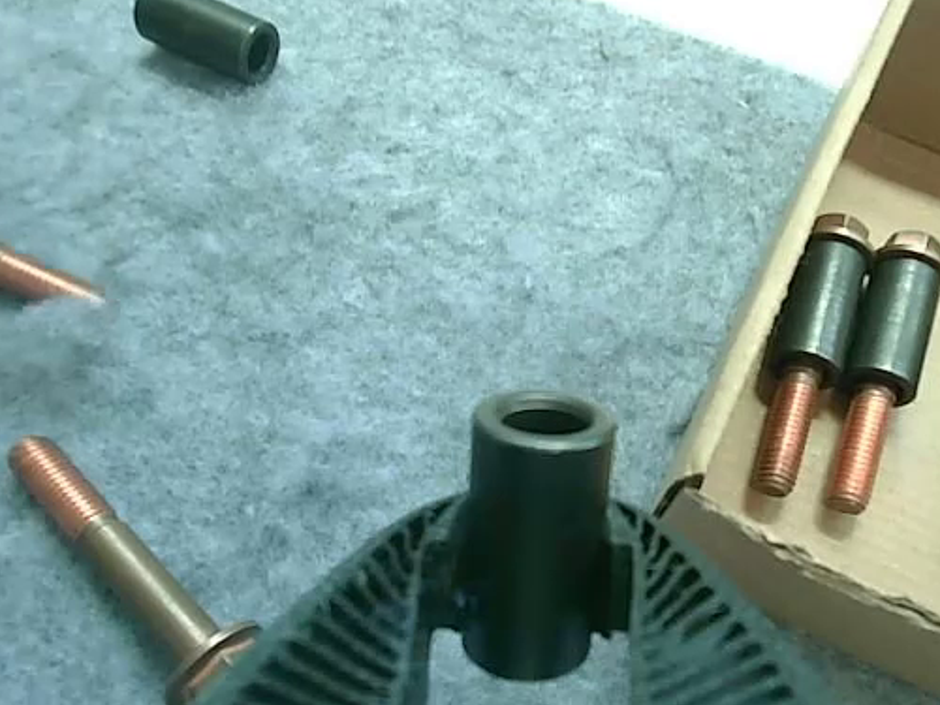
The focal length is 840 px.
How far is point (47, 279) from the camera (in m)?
0.202
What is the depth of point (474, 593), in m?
0.112
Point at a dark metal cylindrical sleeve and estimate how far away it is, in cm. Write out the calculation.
Position in the image: (187, 21)
Endpoints: (194, 59), (218, 0)
Apparent span = sqrt((218 - 194)^2 + (59 - 0)^2) = 64 px
Real span ≈ 1.7 cm
Depth = focal length * real span / apparent span = 840 * 1.7 / 64 = 22.3 cm
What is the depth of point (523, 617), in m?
0.110
